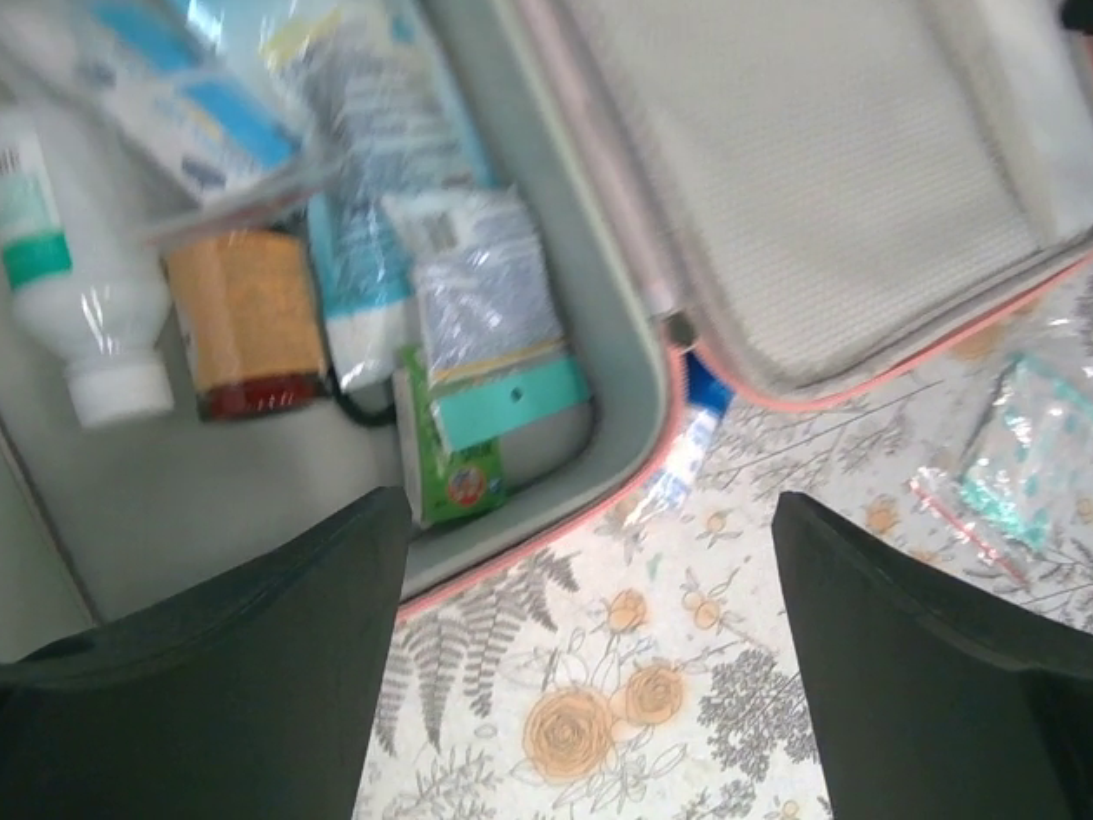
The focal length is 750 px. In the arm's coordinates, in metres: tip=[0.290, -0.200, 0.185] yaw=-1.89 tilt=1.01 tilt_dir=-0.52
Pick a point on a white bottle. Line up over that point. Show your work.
White bottle: pixel (92, 299)
Spot straight below the gripper: (486, 500)
Gap right in the image ≈ -0.130 m
Gap up in the image ≈ 0.063 m
Image right, in the arm's axes = (cos(yaw), sin(yaw)) = (cos(-1.89), sin(-1.89)) = (-0.314, -0.949)
Image up, in the arm's axes = (-sin(yaw), cos(yaw)) = (0.949, -0.314)
Move = gap right × image right + gap up × image up = -0.130 × (-0.314, -0.949) + 0.063 × (0.949, -0.314) = (0.101, 0.104) m
Target = tip + move = (0.290, -0.200) + (0.101, 0.104) = (0.391, -0.096) m
Distance to move = √(0.101² + 0.104²) = 0.145 m
Lined up before the move (within 0.02 m)? 0.145 ≥ 0.02, so no
